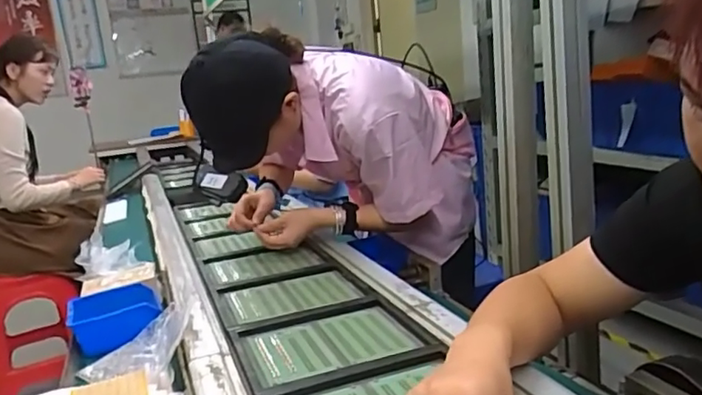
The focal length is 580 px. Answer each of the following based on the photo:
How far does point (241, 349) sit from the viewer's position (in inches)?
27.88

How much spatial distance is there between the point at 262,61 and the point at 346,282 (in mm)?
374

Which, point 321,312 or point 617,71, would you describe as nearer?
point 321,312

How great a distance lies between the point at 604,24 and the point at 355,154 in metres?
1.425

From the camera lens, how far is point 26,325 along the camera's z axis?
2333 millimetres

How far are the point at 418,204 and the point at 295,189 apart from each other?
91.1cm

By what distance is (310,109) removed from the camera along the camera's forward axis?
1002 mm

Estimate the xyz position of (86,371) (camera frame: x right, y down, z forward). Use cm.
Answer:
(-36.9, 24.2, 80.8)

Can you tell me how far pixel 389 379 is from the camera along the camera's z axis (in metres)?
0.616

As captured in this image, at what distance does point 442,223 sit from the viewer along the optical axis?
1.192m

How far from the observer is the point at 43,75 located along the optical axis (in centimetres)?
194.2

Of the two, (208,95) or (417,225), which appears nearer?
(208,95)

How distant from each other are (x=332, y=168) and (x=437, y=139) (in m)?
0.245

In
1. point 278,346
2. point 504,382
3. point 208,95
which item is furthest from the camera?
point 208,95

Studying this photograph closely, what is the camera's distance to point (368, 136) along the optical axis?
99.4 centimetres

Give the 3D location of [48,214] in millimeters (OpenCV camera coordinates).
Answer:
(-1057, 58, 2028)

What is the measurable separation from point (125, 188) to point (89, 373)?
4.850 ft

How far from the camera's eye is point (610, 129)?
6.445ft

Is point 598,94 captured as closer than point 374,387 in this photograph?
No

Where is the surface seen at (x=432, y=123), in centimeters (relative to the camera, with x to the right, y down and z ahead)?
(16.7, -15.1, 119.0)

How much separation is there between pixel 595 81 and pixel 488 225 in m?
1.020

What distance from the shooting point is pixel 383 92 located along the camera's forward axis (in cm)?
101.9

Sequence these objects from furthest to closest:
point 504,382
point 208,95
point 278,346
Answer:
point 208,95
point 278,346
point 504,382
